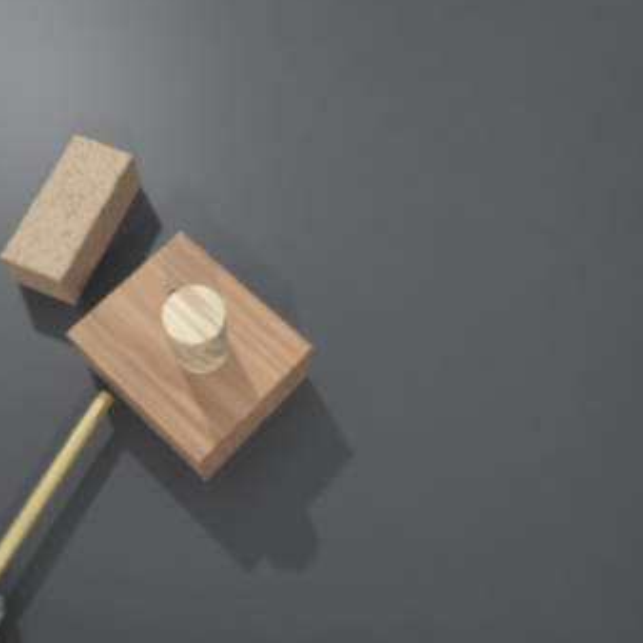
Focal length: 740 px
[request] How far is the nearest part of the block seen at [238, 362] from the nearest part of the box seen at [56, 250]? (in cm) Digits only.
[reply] 2.2
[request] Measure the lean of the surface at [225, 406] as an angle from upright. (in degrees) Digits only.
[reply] 90
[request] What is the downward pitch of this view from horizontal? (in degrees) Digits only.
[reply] 68
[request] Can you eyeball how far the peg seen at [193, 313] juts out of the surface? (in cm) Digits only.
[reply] 3.1
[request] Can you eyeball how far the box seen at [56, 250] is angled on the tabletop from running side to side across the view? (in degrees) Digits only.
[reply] 69
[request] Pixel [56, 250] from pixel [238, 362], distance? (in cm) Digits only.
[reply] 8.6
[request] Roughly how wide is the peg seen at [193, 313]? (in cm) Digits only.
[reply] 1.9
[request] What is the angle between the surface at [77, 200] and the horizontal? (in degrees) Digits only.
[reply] 0
